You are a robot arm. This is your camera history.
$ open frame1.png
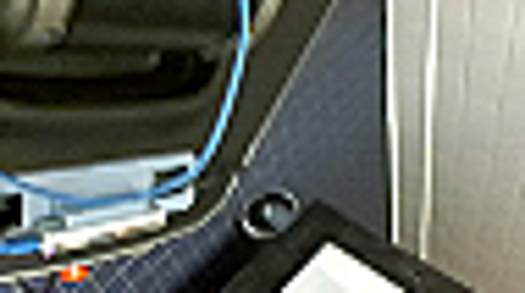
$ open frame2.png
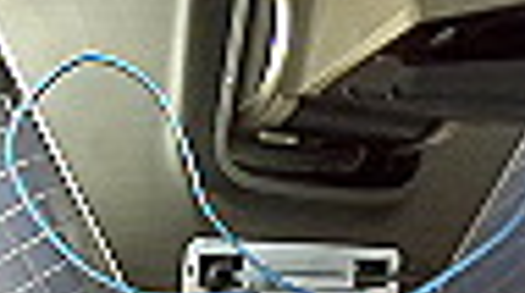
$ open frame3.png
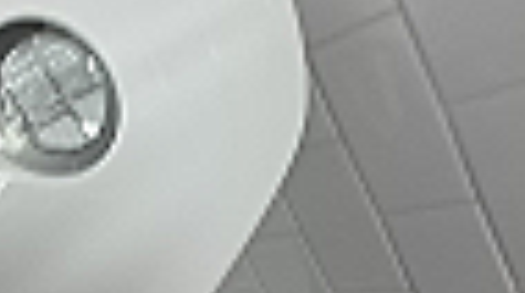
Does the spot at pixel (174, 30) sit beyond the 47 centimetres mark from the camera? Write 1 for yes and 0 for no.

0

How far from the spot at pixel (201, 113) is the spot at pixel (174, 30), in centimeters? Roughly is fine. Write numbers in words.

Four centimetres

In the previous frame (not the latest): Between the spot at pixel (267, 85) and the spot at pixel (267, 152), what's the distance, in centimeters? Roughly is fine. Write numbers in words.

Fourteen centimetres

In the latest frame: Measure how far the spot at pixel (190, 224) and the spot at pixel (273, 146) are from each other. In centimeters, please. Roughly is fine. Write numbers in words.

Nine centimetres

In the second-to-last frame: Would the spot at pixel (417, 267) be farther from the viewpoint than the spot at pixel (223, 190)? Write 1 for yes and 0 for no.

1

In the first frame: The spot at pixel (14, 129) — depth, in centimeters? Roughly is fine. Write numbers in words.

Thirty-two centimetres

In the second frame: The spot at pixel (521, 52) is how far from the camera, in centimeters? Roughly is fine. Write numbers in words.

Twenty-five centimetres

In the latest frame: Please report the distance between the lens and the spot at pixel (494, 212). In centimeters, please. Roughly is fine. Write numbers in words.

Thirty-nine centimetres

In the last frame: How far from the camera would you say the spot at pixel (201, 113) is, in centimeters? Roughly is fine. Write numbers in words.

Twenty-four centimetres

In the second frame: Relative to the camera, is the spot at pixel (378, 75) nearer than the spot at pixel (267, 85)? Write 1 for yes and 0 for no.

1

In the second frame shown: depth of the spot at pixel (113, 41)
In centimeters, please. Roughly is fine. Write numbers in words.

Thirty-nine centimetres

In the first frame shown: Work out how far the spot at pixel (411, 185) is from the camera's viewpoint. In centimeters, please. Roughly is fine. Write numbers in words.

One hundred sixty-two centimetres

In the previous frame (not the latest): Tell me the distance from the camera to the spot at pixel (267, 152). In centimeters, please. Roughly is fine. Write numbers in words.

Forty-nine centimetres

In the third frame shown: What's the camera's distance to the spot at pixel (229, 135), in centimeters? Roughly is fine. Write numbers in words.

Twenty-five centimetres

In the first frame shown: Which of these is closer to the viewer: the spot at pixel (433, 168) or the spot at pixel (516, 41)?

The spot at pixel (516, 41)

